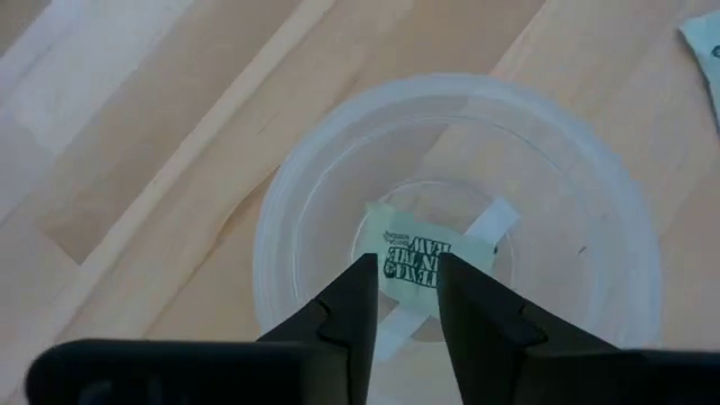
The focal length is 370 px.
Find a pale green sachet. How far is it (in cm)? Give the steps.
Pixel: (408, 242)
Edges: (404, 306), (434, 225)
Span in the image = √((434 − 404)² + (306 − 225)²) = 86 px
Physical span ≈ 3.5 cm
Distance from the camera = focal length × physical span ÷ span in the image = 370 × 3.5 ÷ 86 = 15.1 cm
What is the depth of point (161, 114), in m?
0.174
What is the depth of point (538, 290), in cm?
14.5
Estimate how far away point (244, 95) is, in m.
0.171
